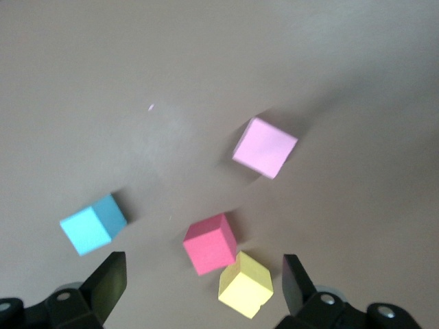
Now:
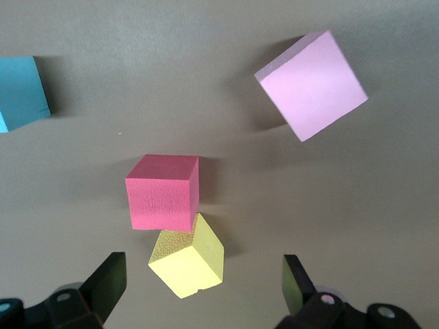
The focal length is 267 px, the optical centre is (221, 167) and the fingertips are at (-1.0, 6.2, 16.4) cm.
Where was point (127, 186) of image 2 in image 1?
[186, 247]
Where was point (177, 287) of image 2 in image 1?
[244, 309]
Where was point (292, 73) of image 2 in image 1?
[248, 145]
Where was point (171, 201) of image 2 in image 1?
[214, 246]
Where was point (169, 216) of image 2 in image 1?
[217, 257]
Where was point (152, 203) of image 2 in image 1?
[204, 252]
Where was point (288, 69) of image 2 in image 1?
[245, 144]
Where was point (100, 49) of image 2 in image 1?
[144, 173]
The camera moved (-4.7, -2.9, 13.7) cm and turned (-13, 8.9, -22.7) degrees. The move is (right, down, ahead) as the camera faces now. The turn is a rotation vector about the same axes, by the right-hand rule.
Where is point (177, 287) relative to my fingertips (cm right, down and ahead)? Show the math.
In image 1: (244, 309)
Lens distortion: small
Without the rotation = (244, 309) rotated by (13, -8.9, 22.7) degrees = (162, 231)
Parallax in y = 231 − 287 = -56 px
Pixels from centre = 231 − 167 = 64 px
Depth = (focal length × move down − pixels from centre × move ahead) / parallax = (267 × (-2.9) − 64 × 13.7) / (-56) = (-774.3 − 876.8) / (-56) = -1651.1 / (-56) = 29.5 cm
Right of the camera = (x − centre x) × depth / focal length = (177 − 221) × 29.5 / 267 = -4.9 cm
Down from the camera = (y − centre y) × depth / focal length = (287 − 167) × 29.5 / 267 = 13.3 cm
Offset = (right, down, depth) − fingertips = (-4.9, 13.3, 29.5) − (-1.0, 6.2, 16.4) = (-3.9, 7.1, 13.1) cm
Between the fingers? no
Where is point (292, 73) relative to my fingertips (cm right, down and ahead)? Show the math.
In image 1: (248, 145)
Lens distortion: small
Without the rotation = (248, 145) rotated by (13, -8.9, 22.7) degrees = (226, 88)
Parallax in x = 226 − 292 = -66 px
Pixels from centre = 226 − 221 = 5 px
Depth = (focal length × move right − pixels from centre × move ahead) / parallax = (267 × (-4.7) − 5 × 13.7) / (-66) = (-1254.9 − 68.5) / (-66) = -1323.4 / (-66) = 20.1 cm
Right of the camera = (x − centre x) × depth / focal length = (292 − 221) × 20.1 / 267 = 5.3 cm
Down from the camera = (y − centre y) × depth / focal length = (73 − 167) × 20.1 / 267 = -7.1 cm
Offset = (right, down, depth) − fingertips = (5.3, -7.1, 20.1) − (-1.0, 6.2, 16.4) = (6.3, -13.3, 3.7) cm
Between the fingers? no
